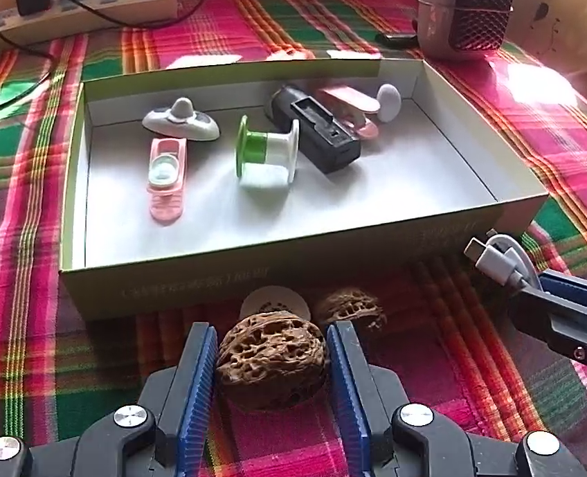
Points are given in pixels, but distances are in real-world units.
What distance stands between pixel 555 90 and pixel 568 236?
25.6 centimetres

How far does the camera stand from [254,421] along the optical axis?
5.85 inches

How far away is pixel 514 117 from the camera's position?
12.92 inches

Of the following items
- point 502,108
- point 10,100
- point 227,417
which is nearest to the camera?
point 227,417

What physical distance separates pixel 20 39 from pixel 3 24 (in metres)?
0.029

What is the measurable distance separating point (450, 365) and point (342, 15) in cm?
40.6

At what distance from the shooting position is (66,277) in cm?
13.8

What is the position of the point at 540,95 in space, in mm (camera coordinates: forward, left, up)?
(373, -259, 145)

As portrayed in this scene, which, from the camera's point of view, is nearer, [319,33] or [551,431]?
[551,431]

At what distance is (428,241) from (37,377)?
182 mm

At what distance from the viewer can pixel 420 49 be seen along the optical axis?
1.300 feet

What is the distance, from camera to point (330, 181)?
0.237 metres

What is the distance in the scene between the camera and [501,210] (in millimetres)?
196

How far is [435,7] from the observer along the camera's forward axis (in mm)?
336

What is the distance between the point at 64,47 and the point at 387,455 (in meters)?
0.415

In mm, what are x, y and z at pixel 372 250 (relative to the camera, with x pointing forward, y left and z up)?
(182, -34, -5)

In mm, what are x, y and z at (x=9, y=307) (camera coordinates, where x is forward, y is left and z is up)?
(163, 129, -33)

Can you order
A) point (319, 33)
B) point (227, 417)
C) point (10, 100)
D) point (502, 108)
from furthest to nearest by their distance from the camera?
point (319, 33)
point (502, 108)
point (10, 100)
point (227, 417)

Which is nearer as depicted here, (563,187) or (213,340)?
(213,340)

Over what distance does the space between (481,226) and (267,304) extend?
11.5cm

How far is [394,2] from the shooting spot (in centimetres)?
50.4

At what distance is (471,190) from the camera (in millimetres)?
248

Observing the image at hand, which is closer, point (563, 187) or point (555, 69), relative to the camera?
point (563, 187)
